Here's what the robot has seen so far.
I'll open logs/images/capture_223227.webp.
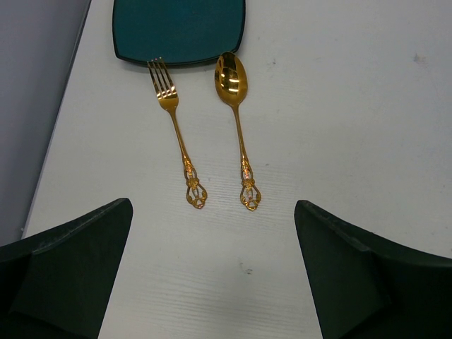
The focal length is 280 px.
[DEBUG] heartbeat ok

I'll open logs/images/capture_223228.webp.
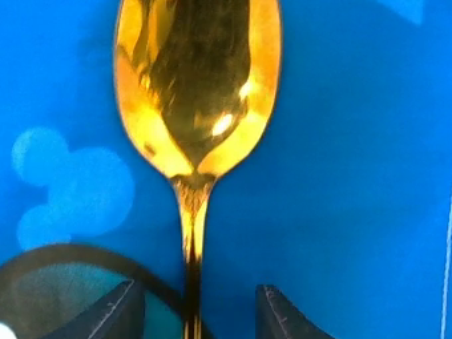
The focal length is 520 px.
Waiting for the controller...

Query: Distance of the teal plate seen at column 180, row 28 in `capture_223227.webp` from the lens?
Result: Approximately 14.7 in.
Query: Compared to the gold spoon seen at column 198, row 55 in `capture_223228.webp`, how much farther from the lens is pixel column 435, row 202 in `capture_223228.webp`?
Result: About 1.0 in further away.
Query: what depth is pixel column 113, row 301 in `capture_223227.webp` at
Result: Looks like 12.7 in.
